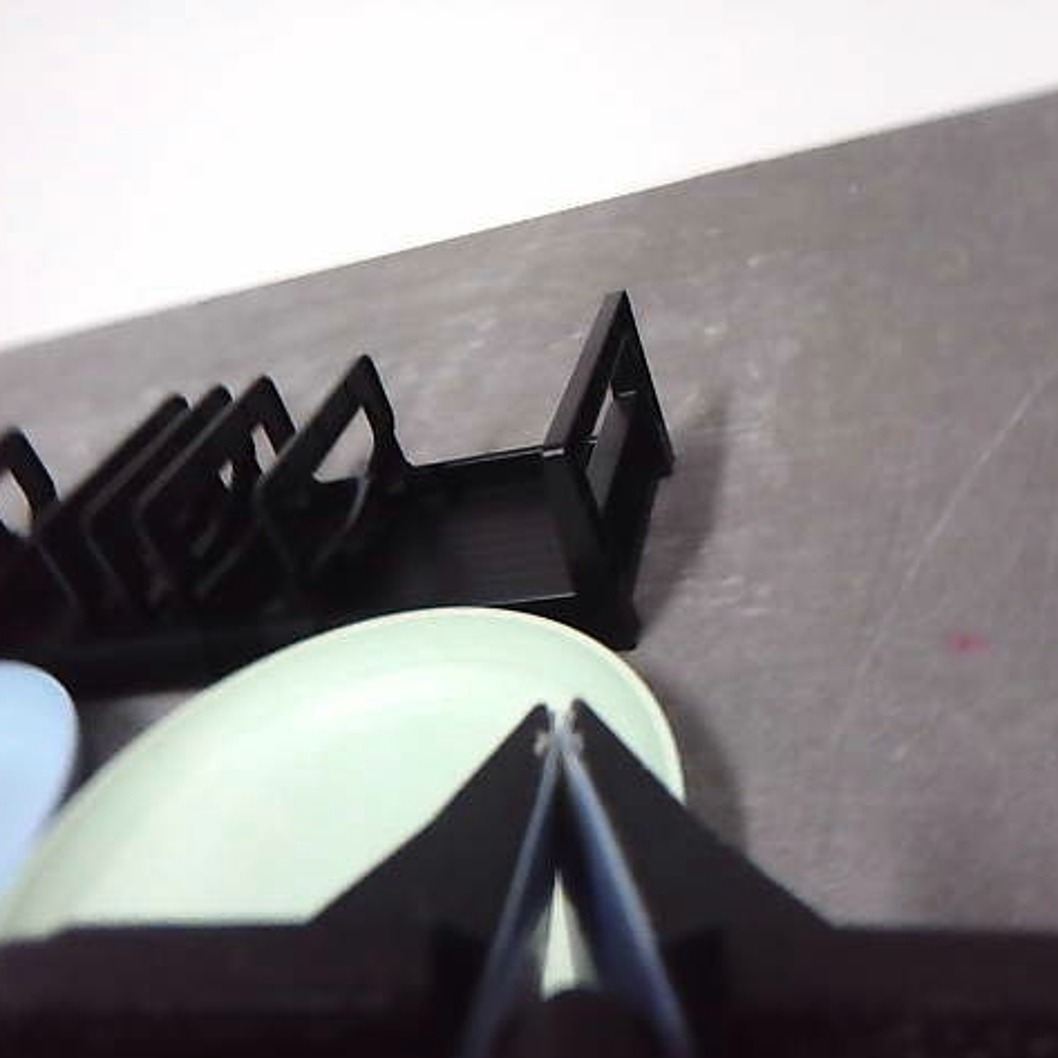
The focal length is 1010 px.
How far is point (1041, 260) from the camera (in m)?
0.473
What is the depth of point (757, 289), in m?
0.548
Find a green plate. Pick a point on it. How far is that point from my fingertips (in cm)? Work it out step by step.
Where the fingertips would meet: at (560, 728), depth ≈ 13.4 cm
Green plate: at (291, 772), depth ≈ 33.8 cm
Ahead = object depth − fingertip depth = 33.8 − 13.4 = 20.4 cm
Right of the fingertips ≈ -9.0 cm
Down from the fingertips ≈ 5.4 cm
Distance = √(ahead² + right² + down²) = √(20.4² + (-9.0)² + 5.4²) = 22.9 cm
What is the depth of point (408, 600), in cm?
39.0
